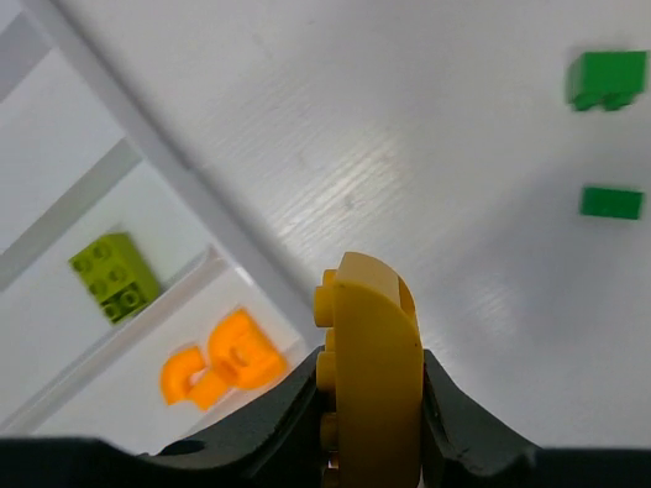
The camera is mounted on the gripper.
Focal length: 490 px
The white tray is how far from the camera?

About 299mm from the camera.

I'm trying to figure out if the lime brick or the orange-yellow curved lego is closer to the camera. Which?

The orange-yellow curved lego is in front.

Measure the width of the lime brick from the image.

Approximately 36mm.

